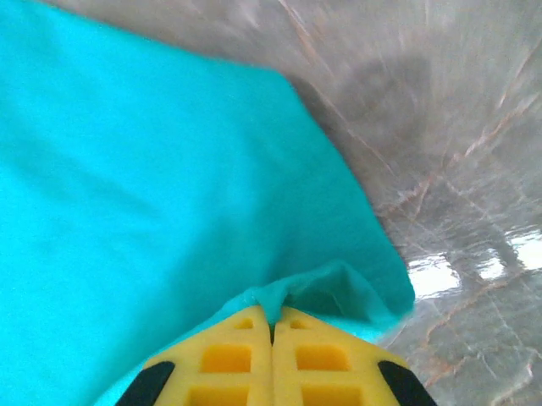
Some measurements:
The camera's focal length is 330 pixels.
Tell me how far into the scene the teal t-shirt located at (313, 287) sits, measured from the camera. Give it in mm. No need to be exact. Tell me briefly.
Roughly 125mm from the viewpoint.
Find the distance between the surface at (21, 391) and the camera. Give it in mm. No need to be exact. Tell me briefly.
About 194mm.
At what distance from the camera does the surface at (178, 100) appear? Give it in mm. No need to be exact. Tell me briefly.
I'd estimate 134mm.
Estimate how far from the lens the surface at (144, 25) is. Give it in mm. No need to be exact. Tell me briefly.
The camera is 134mm from the surface at (144, 25).
